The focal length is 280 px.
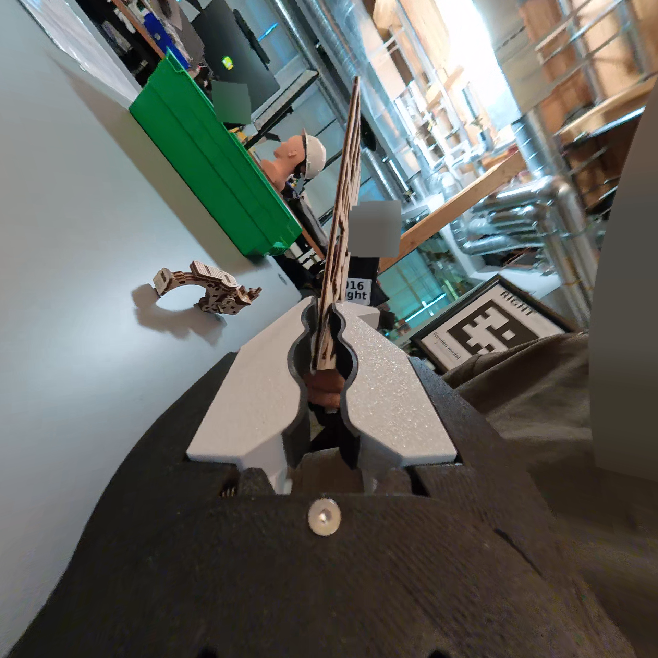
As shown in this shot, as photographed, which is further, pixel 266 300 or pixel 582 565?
pixel 266 300

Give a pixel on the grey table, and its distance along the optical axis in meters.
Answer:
(71, 249), 0.162 meters

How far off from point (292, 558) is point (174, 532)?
21mm

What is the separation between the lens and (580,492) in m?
0.194

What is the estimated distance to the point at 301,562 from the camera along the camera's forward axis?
45 mm

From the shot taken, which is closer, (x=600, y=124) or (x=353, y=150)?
(x=353, y=150)

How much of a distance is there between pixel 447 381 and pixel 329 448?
7.98 inches

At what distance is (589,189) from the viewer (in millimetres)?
2661

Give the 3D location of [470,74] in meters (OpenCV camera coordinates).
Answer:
(1.145, -2.069, 2.242)

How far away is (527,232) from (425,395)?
3.778 meters

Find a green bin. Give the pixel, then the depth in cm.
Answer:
[213, 160], 42.4 cm

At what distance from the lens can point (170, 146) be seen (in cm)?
42.3

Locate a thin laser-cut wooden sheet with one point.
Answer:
(347, 199)

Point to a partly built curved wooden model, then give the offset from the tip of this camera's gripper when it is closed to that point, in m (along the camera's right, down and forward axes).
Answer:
[210, 292], offset (-0.100, -0.017, 0.080)

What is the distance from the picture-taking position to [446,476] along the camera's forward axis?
0.061 metres

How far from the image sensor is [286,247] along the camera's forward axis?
0.629m

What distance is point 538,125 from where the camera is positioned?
214.4 centimetres

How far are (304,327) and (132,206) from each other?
0.811ft

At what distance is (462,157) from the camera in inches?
127.09

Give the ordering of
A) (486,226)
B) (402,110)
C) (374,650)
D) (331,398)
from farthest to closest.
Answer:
(402,110) → (486,226) → (331,398) → (374,650)

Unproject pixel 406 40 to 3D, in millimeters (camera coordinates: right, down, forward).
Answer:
(1049, -3874, 3713)
